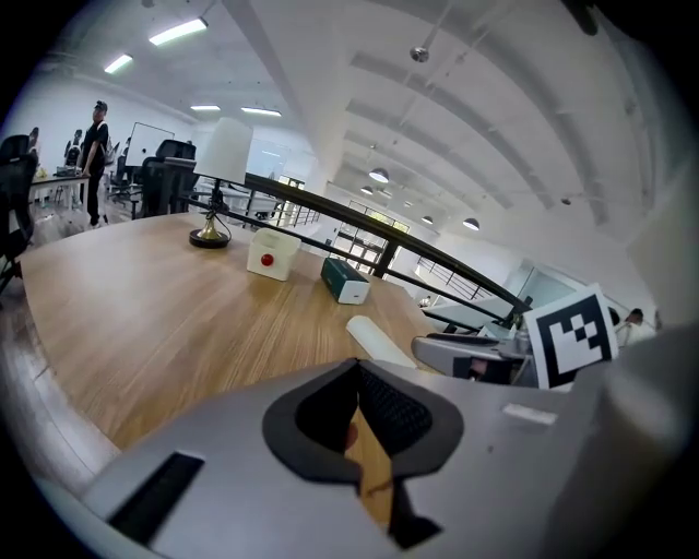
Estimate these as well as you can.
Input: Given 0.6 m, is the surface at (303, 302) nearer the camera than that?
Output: Yes
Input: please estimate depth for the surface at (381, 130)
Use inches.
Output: The estimated depth of the surface at (381, 130) from the camera is 131.9 in.
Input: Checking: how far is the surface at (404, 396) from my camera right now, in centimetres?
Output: Seen from the camera, the surface at (404, 396) lies at a depth of 6.4 cm.
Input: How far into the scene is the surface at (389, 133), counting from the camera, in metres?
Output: Seen from the camera, the surface at (389, 133) lies at a depth of 3.363 m.
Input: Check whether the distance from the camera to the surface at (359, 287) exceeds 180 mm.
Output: Yes
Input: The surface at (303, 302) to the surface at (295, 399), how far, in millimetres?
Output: The direct distance between the surface at (303, 302) and the surface at (295, 399) works out to 337 mm.
